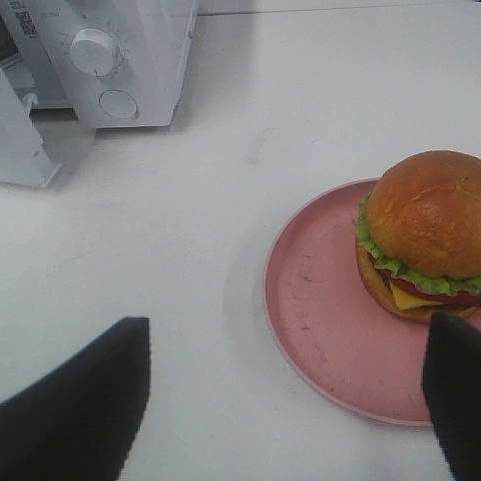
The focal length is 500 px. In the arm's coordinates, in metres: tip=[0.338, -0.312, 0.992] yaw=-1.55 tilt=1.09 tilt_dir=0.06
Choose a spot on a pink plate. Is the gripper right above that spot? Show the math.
Pink plate: at (318, 332)
Where the gripper would land: below the picture
Offset right in the picture ≈ 0.015 m
Offset up in the picture ≈ 0.133 m
Picture right, in the arm's axes = (cos(yaw), sin(yaw)) = (cos(-1.55), sin(-1.55)) = (0.021, -1.000)
Picture up, in the arm's axes = (-sin(yaw), cos(yaw)) = (1.000, 0.021)
Move = offset right × picture right + offset up × picture up = 0.015 × (0.021, -1.000) + 0.133 × (1.000, 0.021) = (0.133, -0.012) m
Goal = tip + move = (0.338, -0.312) + (0.133, -0.012) = (0.471, -0.324) m
Distance to move = √(0.133² + (-0.012)²) = 0.134 m
Lined up (within 0.02 m)? 0.134 ≥ 0.02, so no
